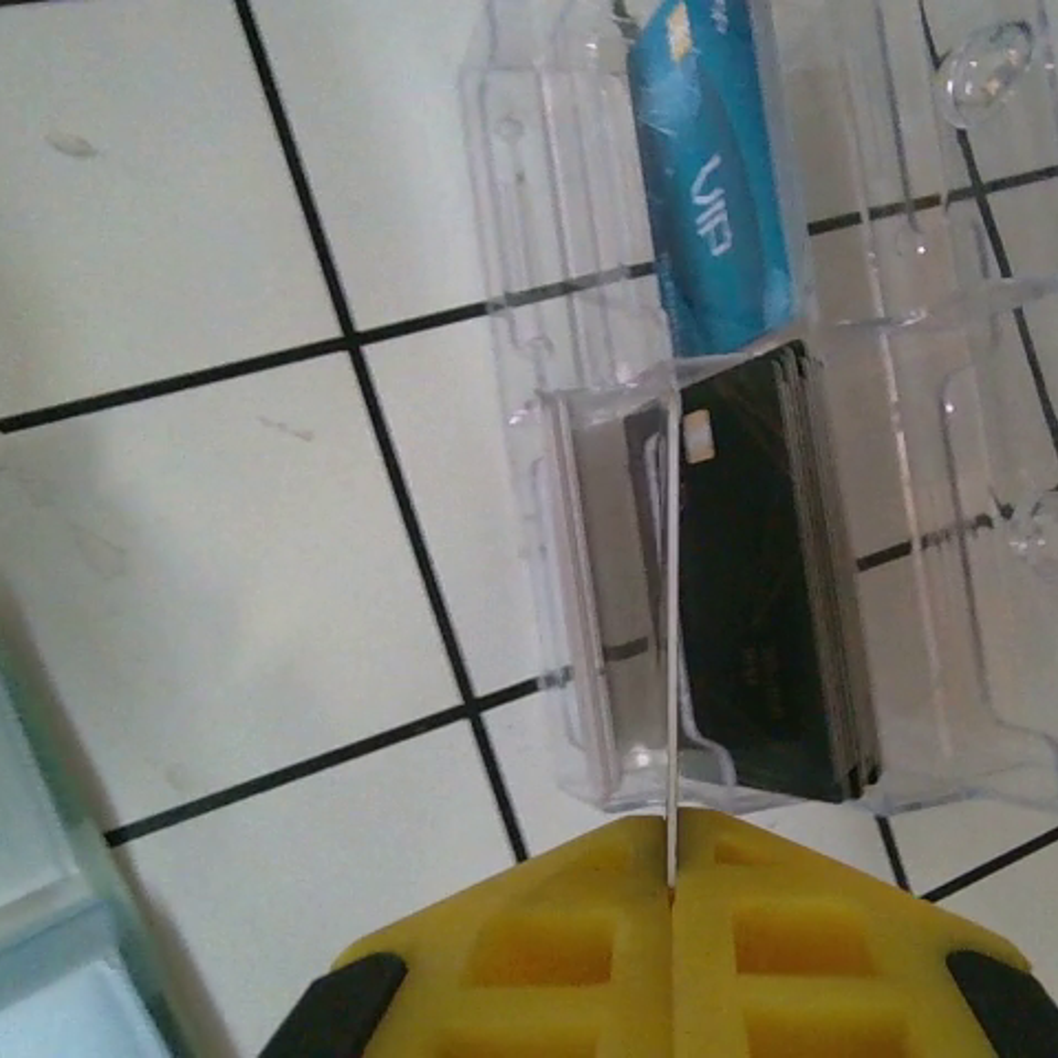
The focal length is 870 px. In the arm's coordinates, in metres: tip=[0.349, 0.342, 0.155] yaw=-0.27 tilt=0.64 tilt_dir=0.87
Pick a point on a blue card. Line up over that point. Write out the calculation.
Blue card: pixel (715, 155)
Spot straight below the gripper: (503, 732)
Offset right in the picture ≈ 0.039 m
Offset up in the picture ≈ 0.130 m
Picture right, in the arm's axes = (cos(yaw), sin(yaw)) = (cos(-0.27), sin(-0.27)) = (0.964, -0.267)
Picture up, in the arm's axes = (-sin(yaw), cos(yaw)) = (0.267, 0.964)
Move = offset right × picture right + offset up × picture up = 0.039 × (0.964, -0.267) + 0.130 × (0.267, 0.964) = (0.072, 0.115) m
New position = tip + move = (0.349, 0.342) + (0.072, 0.115) = (0.421, 0.457) m
Length of the move = √(0.072² + 0.115²) = 0.136 m
Lined up to begin with (within 0.02 m)? 0.136 ≥ 0.02, so no
